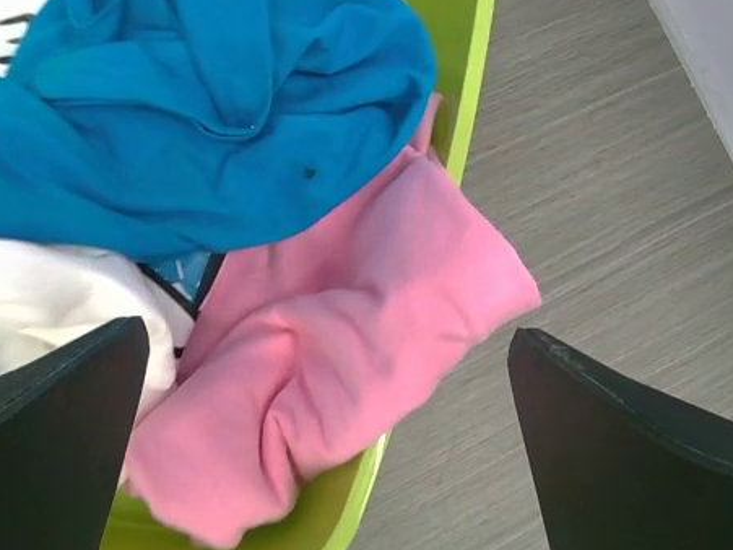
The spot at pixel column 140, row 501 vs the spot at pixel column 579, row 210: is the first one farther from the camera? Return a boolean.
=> False
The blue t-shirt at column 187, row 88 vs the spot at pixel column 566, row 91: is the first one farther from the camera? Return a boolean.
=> False
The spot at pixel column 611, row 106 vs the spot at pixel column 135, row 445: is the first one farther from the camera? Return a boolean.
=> True
